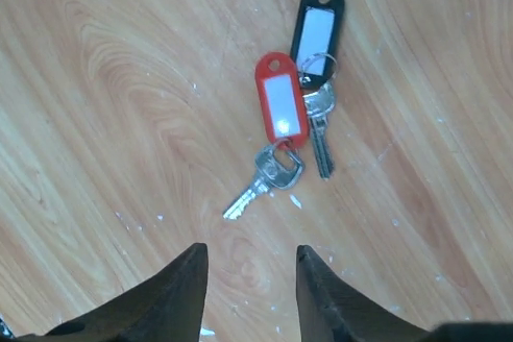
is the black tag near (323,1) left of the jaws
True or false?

false

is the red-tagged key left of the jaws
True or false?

false

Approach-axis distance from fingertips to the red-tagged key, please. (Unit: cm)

Still 9.5cm.

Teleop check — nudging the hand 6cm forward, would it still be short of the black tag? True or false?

true

